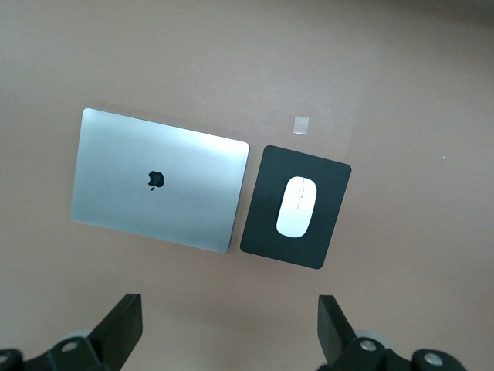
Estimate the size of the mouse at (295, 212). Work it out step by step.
Physical size: about 11.4 cm
Endpoints: (289, 237), (304, 178)
Size in the image = sqrt((304 - 289)^2 + (237 - 178)^2) = 61 px
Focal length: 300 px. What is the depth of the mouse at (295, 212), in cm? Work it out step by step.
Distance = focal length * physical size / size in the image = 300 * 11.4 / 61 = 56.1 cm
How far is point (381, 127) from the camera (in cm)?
53.0
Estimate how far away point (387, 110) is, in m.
0.525
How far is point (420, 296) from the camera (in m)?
0.580
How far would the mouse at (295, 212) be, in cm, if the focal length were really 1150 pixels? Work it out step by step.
Distance = focal length * physical size / size in the image = 1150 * 11.4 / 61 = 214.9 cm
